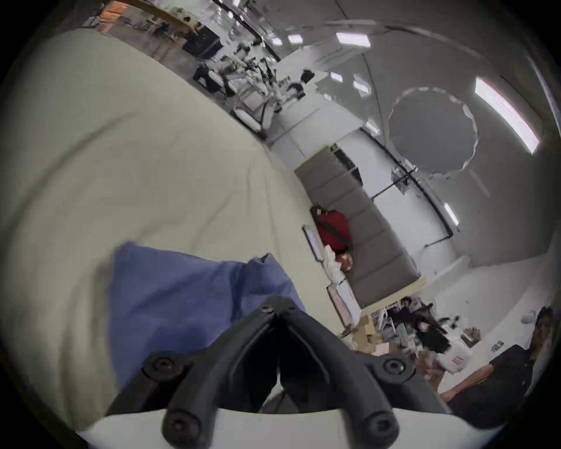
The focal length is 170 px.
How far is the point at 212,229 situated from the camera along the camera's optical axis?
260 millimetres

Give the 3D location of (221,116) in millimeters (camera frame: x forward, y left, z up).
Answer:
(673, 289, 535)

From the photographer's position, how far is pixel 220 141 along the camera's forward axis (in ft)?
1.579

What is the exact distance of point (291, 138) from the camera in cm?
300.1

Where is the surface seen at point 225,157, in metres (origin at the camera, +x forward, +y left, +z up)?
(0.449, 0.163, 0.200)

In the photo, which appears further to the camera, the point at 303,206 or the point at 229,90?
the point at 229,90

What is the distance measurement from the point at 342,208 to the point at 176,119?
36.18 inches

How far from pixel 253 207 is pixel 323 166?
2.935 ft

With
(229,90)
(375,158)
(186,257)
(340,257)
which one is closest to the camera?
(186,257)

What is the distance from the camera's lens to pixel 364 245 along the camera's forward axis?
0.816 m

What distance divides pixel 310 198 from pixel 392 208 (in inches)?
255.16

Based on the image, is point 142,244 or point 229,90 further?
point 229,90

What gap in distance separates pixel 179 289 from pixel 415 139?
164.0cm

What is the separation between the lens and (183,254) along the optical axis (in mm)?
181

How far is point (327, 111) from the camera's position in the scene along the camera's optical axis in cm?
268.5

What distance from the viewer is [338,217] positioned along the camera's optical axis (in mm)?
865

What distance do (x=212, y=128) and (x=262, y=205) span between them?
0.343 m

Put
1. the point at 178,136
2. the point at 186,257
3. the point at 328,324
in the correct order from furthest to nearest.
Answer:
1. the point at 328,324
2. the point at 178,136
3. the point at 186,257

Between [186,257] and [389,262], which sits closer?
[186,257]

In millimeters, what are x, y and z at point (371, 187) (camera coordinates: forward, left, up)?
(6223, -3809, 1594)

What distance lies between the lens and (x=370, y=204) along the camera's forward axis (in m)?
0.862

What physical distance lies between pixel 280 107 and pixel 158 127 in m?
2.461

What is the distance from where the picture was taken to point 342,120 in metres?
2.484
